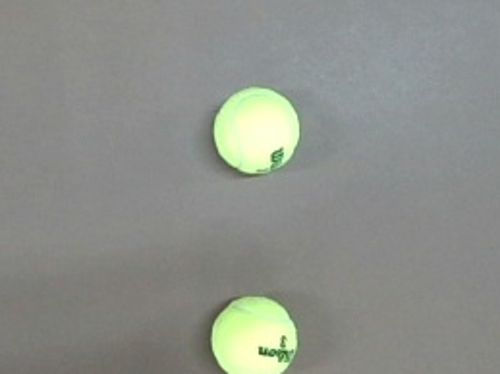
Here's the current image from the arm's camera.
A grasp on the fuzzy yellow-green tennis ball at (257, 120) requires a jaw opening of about 2.5 in.
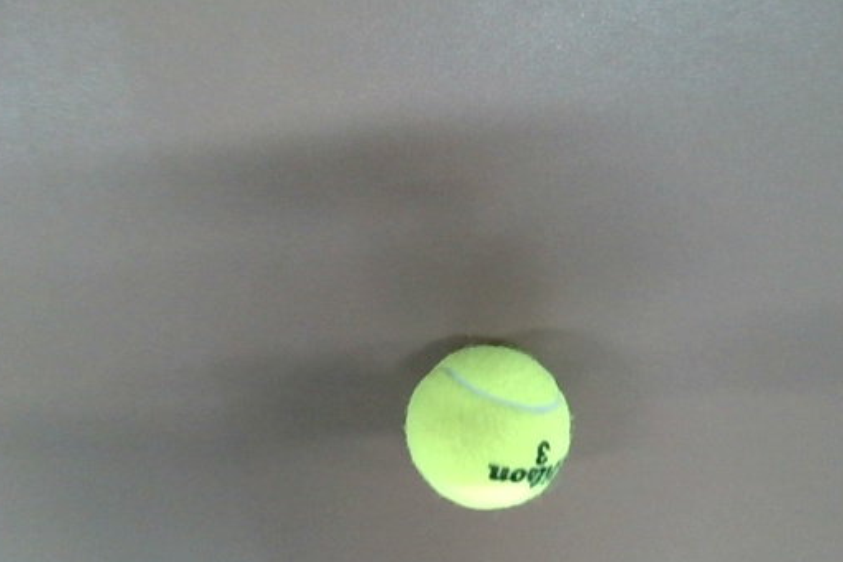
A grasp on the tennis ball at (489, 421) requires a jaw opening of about 2.6 in.
